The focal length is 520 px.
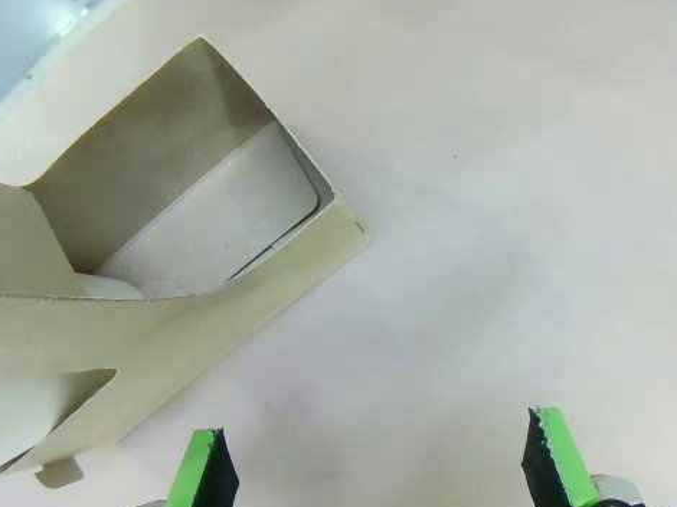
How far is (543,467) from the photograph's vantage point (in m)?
0.113

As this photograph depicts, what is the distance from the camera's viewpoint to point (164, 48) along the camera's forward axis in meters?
0.289

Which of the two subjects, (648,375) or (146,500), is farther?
(146,500)

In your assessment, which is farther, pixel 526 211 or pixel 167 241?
pixel 167 241

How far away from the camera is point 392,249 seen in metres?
0.244

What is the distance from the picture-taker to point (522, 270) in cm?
23.1

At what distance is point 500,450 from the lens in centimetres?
22.1

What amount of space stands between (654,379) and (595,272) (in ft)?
0.196

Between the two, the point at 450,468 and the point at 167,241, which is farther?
the point at 167,241

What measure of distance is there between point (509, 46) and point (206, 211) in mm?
179

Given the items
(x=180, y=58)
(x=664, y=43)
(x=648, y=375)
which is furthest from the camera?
(x=664, y=43)

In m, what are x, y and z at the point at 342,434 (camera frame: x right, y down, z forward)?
(0.001, 0.085, 0.236)

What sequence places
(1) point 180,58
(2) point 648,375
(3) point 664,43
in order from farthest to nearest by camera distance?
(3) point 664,43
(2) point 648,375
(1) point 180,58

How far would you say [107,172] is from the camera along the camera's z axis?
0.204 metres

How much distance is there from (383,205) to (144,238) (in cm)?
12.9

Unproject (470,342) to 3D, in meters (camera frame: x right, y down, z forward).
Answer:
(0.060, 0.040, 0.231)

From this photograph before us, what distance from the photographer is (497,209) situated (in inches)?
9.35

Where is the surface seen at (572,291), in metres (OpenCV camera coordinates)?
(0.108, 0.017, 0.225)

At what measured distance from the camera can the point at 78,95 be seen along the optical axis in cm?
29.7

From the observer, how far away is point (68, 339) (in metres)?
0.131

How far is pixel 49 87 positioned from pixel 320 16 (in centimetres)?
18.8

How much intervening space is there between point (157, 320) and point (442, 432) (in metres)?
0.139

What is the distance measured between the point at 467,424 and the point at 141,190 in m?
0.186
